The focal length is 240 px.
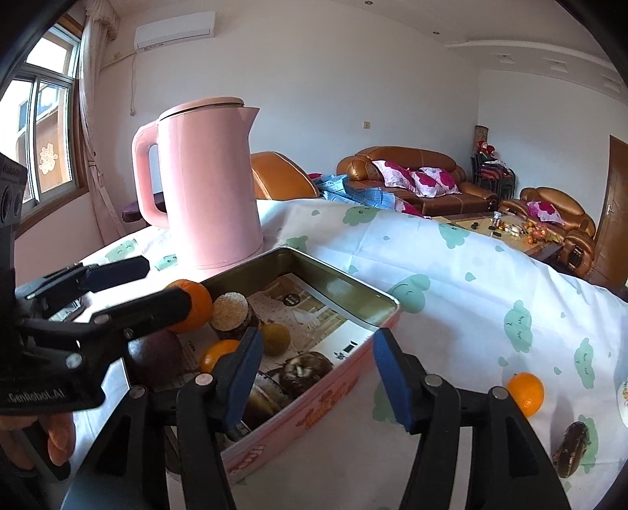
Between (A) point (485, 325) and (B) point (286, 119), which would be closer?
(A) point (485, 325)

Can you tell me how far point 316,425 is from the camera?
0.463 feet

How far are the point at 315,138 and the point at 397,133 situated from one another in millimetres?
1141

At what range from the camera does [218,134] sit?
229 millimetres

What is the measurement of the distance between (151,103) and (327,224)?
241.6 centimetres

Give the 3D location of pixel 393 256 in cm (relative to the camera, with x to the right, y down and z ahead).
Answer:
(9.6, -1.7, 29.0)

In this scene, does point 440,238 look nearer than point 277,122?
Yes

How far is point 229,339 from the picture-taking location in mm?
186

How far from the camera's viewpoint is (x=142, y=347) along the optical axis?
0.134 metres

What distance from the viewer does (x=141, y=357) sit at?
13.0 centimetres

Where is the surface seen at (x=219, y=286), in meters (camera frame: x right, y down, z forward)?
(-0.096, 0.015, 0.222)

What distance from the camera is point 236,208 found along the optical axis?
28.6 cm

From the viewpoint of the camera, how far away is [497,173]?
2.654m

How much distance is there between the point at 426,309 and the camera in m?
0.236

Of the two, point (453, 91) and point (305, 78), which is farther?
point (453, 91)

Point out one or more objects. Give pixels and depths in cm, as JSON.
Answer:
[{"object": "worktop", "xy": [451, 275], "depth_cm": 25.5}, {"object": "dark brown fruit", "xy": [306, 371], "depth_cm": 14.3}]

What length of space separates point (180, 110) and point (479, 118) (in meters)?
4.843

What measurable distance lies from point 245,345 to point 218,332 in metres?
0.102
